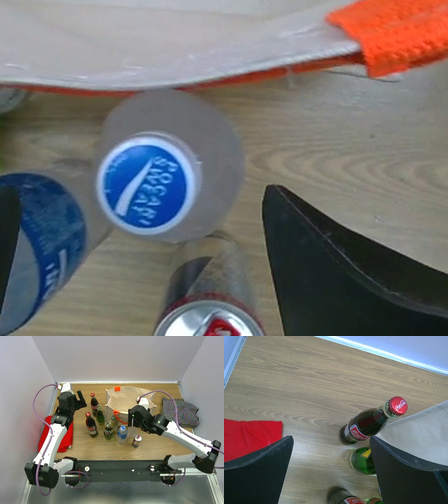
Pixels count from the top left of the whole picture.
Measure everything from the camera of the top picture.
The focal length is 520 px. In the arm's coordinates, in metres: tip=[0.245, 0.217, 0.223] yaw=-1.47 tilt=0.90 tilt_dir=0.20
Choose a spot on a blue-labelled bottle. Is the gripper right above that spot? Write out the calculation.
Blue-labelled bottle: pixel (35, 241)
Going straight down, the gripper lands at: (138, 199)
Gap right in the image: about -0.050 m
Gap up in the image: about -0.022 m
Image right, in the arm's axes = (cos(yaw), sin(yaw)) = (cos(-1.47), sin(-1.47)) = (0.101, -0.995)
Image up, in the arm's axes = (-sin(yaw), cos(yaw)) = (0.995, 0.101)
Move = gap right * image right + gap up * image up = -0.050 * (0.101, -0.995) + (-0.022) * (0.995, 0.101) = (-0.027, 0.048) m
Goal = tip + move = (0.245, 0.217) + (-0.027, 0.048) = (0.218, 0.265) m
Length of the move = sqrt((-0.027)^2 + 0.048^2) = 0.055 m
Lined up (within 0.02 m)? 0.055 >= 0.02, so no
